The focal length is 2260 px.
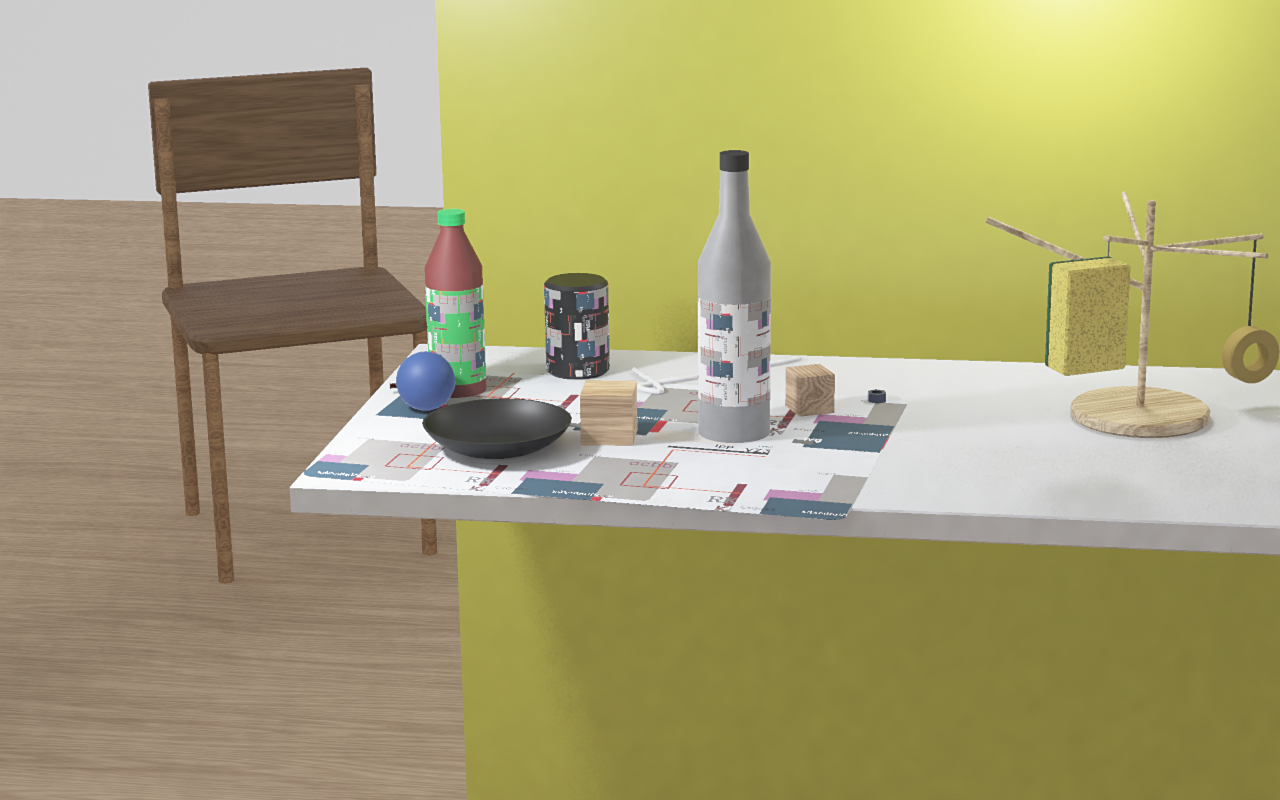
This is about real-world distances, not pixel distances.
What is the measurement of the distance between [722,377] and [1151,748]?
0.98m

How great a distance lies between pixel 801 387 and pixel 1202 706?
33.59 inches

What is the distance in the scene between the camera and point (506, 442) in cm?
236.6

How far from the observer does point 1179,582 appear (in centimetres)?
289.3

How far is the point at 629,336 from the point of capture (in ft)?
9.54

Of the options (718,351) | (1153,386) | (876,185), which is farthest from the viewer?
(876,185)

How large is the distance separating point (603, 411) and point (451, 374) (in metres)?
0.21

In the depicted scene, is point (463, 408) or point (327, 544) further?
point (327, 544)

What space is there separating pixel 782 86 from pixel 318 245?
13.059ft

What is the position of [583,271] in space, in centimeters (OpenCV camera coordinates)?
(-7.2, -16.5, 289.2)

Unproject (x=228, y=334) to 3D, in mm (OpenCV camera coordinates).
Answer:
(-723, -115, 3967)

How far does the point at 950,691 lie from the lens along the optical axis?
2986mm

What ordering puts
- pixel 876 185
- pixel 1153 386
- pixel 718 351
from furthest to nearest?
pixel 876 185 > pixel 1153 386 > pixel 718 351

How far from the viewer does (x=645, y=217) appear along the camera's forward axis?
285.9 centimetres

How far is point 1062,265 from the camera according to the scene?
2247 mm

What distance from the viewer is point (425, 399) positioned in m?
2.46

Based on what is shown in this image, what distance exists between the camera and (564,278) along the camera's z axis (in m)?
2.60

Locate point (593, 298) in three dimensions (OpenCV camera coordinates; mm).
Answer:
(-53, -115, 2568)

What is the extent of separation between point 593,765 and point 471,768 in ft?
0.57

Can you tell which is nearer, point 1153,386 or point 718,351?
point 718,351

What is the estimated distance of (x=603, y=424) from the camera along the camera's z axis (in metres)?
2.36

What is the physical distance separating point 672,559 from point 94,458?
2141 mm
